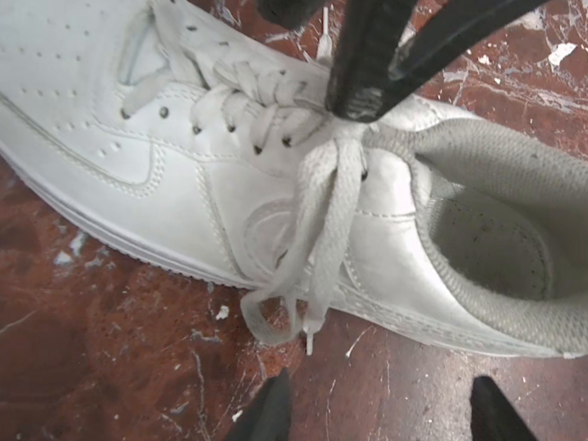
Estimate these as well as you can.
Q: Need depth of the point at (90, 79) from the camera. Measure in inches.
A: 6.0
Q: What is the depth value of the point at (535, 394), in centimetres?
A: 19.6
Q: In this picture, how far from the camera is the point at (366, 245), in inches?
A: 4.6
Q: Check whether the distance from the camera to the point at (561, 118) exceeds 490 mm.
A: no
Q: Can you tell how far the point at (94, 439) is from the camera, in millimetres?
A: 195
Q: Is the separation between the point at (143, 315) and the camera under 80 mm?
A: no
